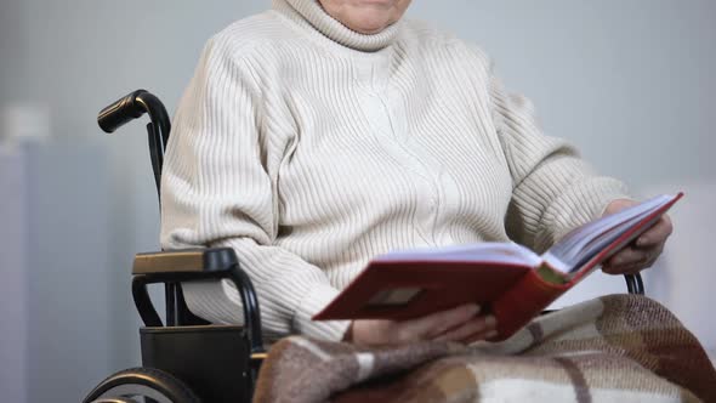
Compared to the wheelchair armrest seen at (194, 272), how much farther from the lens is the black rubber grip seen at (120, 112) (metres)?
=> 0.41
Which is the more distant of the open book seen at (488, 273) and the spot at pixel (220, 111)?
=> spot at pixel (220, 111)
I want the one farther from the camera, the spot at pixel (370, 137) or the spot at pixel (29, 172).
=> spot at pixel (29, 172)
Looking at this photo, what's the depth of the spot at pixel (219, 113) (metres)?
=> 2.08
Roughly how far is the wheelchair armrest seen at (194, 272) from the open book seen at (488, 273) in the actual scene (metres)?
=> 0.40
